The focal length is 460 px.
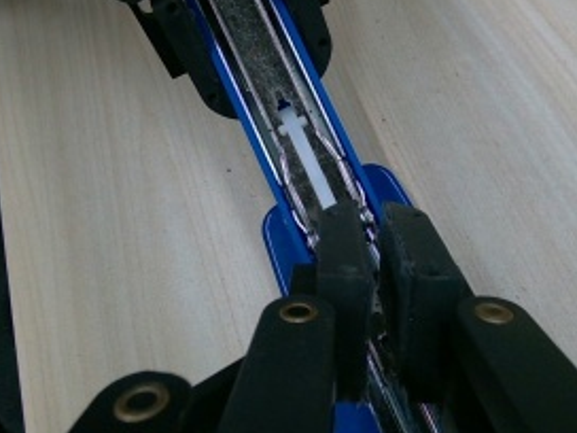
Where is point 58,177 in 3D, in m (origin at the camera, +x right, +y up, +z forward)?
(-0.091, 0.016, 0.192)

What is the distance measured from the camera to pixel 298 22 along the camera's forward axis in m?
0.135

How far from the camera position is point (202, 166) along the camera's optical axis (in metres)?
0.178

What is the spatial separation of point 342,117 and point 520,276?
8.3 cm

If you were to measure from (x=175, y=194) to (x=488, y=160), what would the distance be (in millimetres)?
114

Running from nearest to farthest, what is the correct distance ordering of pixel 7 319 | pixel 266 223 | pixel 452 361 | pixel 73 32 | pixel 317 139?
pixel 452 361, pixel 317 139, pixel 266 223, pixel 7 319, pixel 73 32

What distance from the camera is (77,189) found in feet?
0.617

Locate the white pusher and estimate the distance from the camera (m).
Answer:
(308,158), 0.112 m

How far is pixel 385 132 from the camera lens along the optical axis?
0.165m

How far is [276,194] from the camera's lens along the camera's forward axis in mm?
116

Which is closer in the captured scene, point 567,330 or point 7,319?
point 567,330

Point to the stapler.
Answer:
[291,234]

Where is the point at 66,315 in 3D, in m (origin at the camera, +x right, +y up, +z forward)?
(-0.078, -0.035, 0.172)

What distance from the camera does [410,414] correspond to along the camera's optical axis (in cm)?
9.1

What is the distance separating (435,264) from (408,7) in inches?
5.55

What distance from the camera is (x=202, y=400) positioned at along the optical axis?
62 millimetres

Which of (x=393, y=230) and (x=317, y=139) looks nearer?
(x=393, y=230)

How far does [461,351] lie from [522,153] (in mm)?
109

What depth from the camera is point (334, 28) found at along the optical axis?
0.185m
